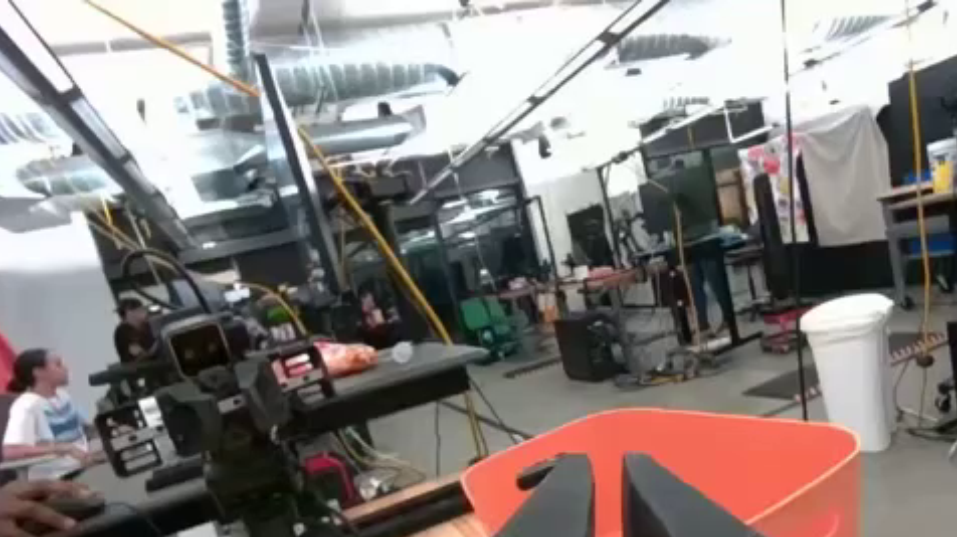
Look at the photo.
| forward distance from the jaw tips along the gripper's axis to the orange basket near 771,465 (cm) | 31.7 |
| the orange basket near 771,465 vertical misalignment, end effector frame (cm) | down: 17.7 |
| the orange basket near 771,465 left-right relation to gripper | right |
